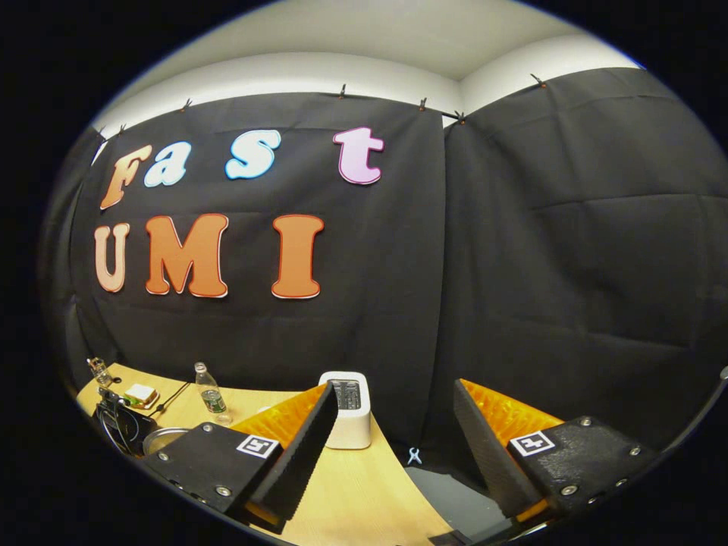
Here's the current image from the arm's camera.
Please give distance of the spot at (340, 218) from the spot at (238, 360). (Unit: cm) 70.7
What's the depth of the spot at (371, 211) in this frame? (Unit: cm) 85.7
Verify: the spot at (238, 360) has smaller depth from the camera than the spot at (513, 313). nope
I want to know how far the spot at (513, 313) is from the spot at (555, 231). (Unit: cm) 30.8
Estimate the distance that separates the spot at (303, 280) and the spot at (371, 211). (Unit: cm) 36.9
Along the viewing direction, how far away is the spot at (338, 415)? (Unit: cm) 41.6
